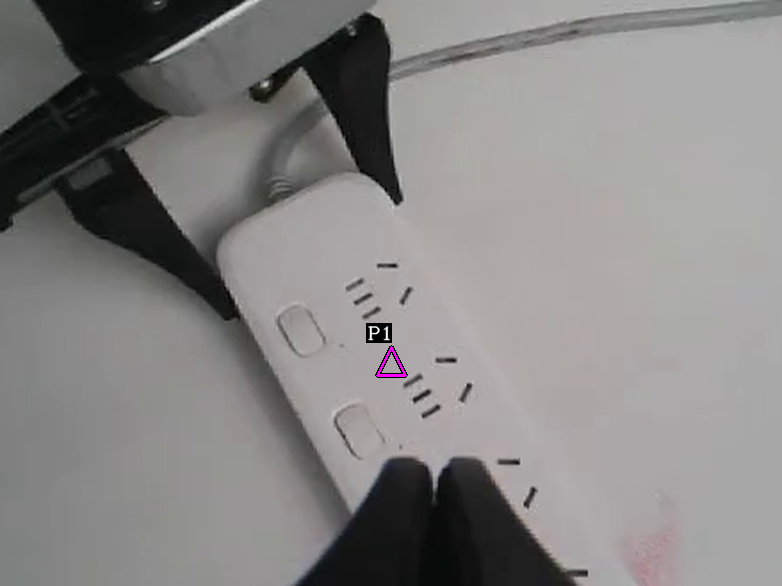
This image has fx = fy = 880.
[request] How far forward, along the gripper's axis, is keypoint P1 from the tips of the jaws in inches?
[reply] 7.3 inches
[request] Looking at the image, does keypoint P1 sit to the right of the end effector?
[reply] No
